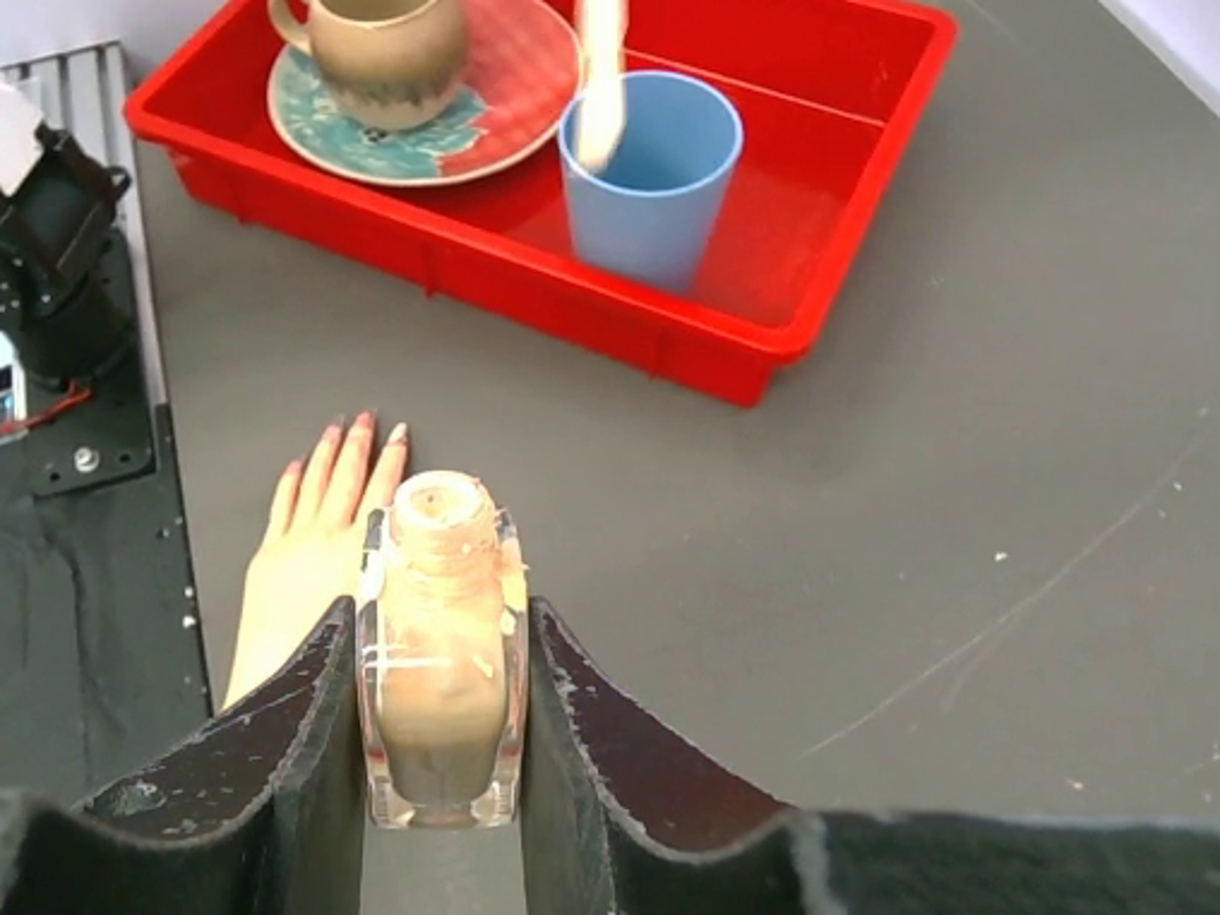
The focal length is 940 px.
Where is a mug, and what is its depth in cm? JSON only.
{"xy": [385, 30], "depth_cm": 56.4}
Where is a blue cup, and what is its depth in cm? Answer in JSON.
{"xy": [642, 214], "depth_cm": 44.7}
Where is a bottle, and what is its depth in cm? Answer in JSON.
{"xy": [443, 575], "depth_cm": 11.2}
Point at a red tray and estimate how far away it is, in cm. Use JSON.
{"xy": [827, 66], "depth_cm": 61.6}
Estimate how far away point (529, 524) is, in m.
0.501
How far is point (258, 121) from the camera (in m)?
0.668
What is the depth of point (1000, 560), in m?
0.474
